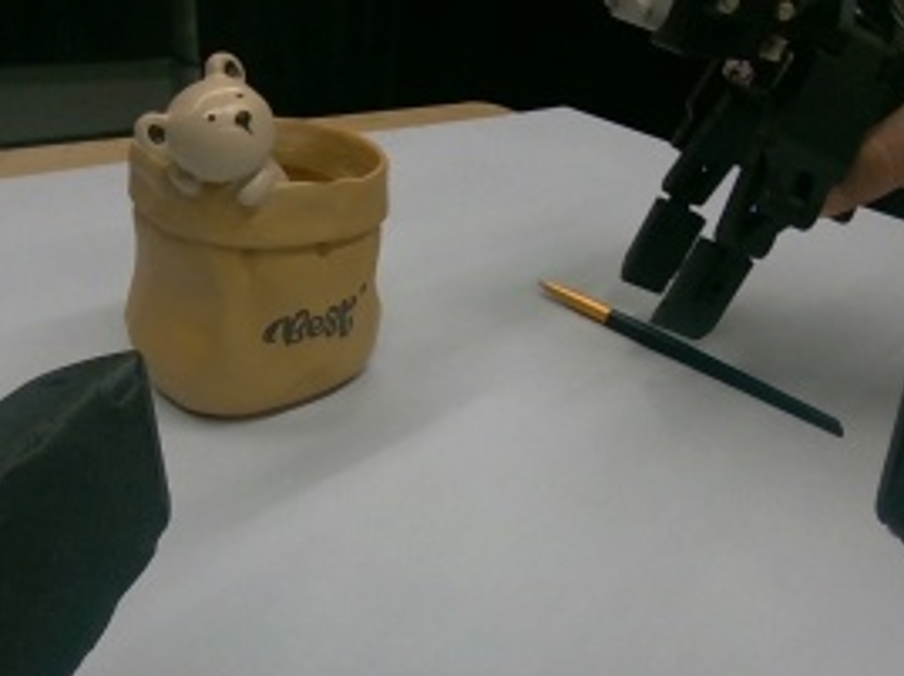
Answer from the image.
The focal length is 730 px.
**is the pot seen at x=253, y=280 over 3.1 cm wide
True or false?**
True.

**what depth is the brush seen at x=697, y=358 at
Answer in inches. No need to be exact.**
It's roughly 12 in from the lens.

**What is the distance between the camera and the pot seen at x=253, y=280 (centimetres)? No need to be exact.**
The camera is 21 cm from the pot seen at x=253, y=280.

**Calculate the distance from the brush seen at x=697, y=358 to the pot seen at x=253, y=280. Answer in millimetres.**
Somewhere around 193 mm.

